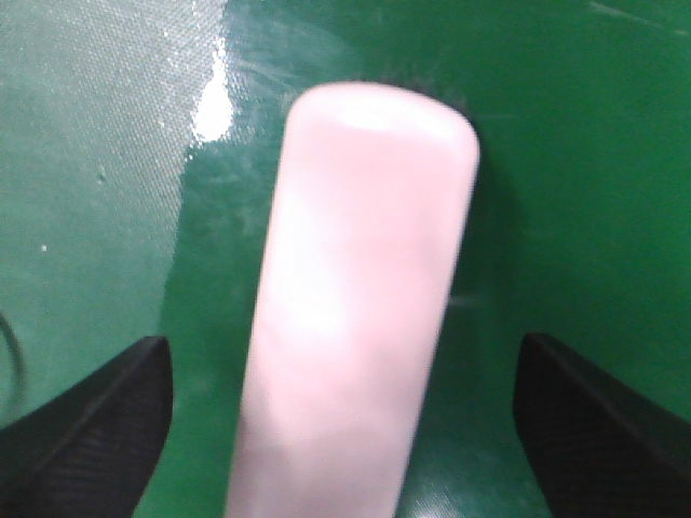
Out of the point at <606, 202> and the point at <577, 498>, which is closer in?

point at <577, 498>

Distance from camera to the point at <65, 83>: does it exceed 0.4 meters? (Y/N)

N.

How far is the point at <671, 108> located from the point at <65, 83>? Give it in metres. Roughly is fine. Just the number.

0.18

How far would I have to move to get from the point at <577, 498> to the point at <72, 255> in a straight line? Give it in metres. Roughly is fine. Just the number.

0.15

